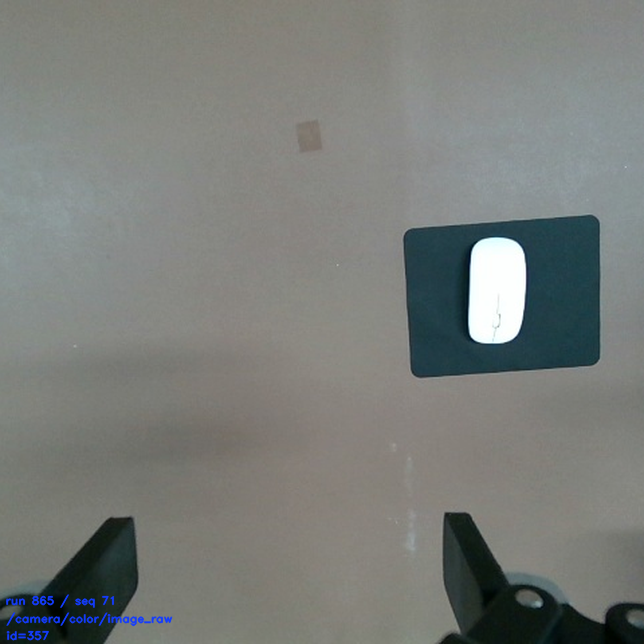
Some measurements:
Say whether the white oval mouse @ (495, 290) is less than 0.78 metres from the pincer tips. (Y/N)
Y.
